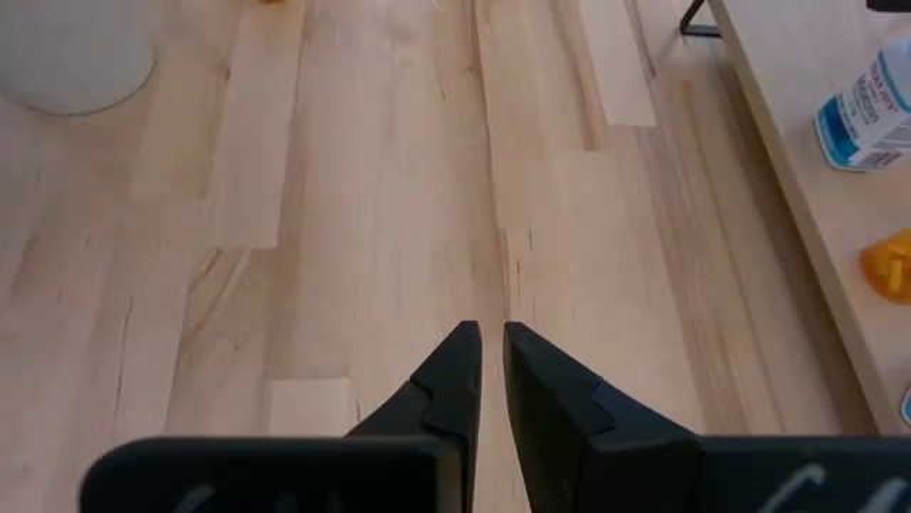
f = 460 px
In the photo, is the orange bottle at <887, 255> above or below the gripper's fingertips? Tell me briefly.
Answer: In the photo, the orange bottle at <887, 255> is above the gripper's fingertips.
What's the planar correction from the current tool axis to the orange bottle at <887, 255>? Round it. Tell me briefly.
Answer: The gripper should go 24 centimeters right and 3 centimeters down.
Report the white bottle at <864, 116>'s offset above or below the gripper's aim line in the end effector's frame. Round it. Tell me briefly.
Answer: You'd move 4 centimeters up.
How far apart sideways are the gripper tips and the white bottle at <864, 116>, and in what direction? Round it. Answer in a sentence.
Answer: The side-to-side move that centers the gripper on the white bottle at <864, 116> is 24 centimeters right.
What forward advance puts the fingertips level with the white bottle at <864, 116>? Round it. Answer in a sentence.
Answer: Along where the gripper points, the separation between its tips and the white bottle at <864, 116> is 19 centimeters.
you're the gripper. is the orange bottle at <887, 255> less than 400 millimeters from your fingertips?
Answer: yes
